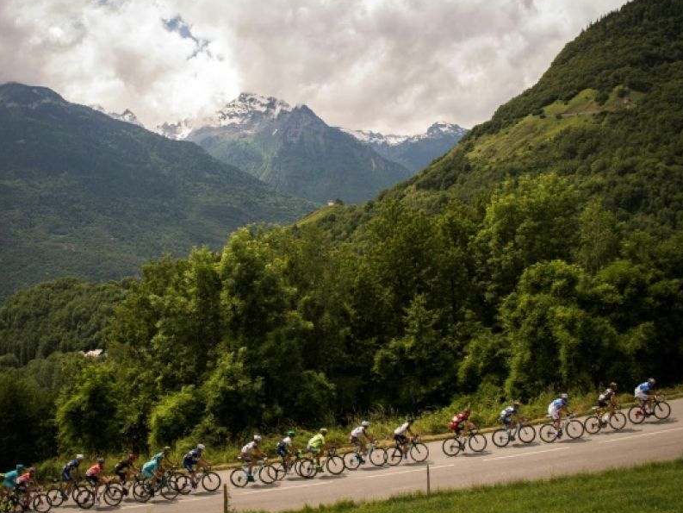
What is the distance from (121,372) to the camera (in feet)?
120

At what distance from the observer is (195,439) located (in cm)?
2768

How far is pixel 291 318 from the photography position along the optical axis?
104ft

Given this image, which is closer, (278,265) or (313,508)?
(313,508)

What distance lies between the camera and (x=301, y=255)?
119ft

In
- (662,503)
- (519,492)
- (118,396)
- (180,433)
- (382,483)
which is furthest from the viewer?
(118,396)

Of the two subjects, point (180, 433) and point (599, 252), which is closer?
point (180, 433)

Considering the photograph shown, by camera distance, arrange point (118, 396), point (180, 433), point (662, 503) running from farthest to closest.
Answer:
point (118, 396) > point (180, 433) > point (662, 503)

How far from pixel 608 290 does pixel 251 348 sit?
65.7 ft

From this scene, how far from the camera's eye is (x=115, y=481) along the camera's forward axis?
2228cm

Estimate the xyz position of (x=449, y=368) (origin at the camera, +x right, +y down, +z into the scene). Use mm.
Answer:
(6470, 6719, 33871)

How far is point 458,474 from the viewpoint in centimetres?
2018

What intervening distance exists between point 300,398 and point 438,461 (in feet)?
33.6

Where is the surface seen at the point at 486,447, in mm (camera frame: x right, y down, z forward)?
(5918, 7809, 23181)

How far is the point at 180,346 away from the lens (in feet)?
109

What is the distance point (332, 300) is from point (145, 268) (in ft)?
45.4

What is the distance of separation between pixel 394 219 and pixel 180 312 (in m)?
15.7

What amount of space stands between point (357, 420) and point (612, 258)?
2323 cm

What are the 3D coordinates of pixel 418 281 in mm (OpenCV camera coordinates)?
(5099, 1658, 37252)

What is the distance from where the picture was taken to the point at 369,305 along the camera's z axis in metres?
36.8

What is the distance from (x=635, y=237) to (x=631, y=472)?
860 inches

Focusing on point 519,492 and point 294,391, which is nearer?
point 519,492

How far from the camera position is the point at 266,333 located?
31867mm
